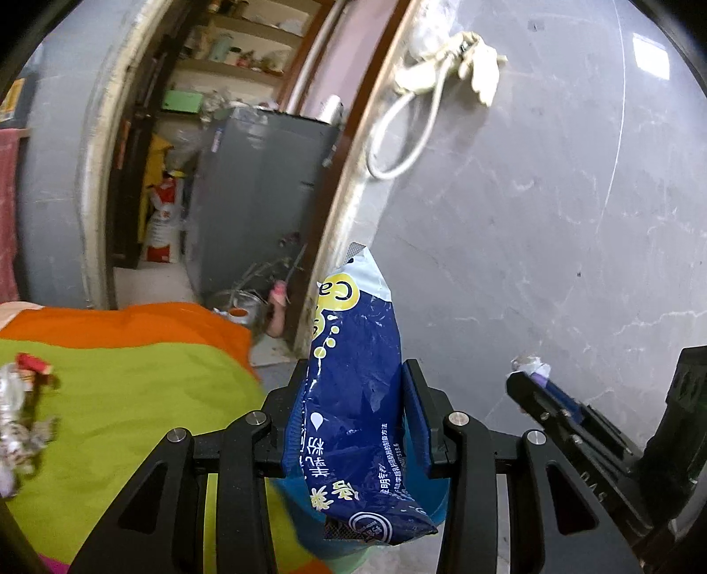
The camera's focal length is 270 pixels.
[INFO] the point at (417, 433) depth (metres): 0.08
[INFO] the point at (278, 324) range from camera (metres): 1.04
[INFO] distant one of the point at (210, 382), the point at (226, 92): point at (226, 92)
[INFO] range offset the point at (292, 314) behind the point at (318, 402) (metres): 0.92
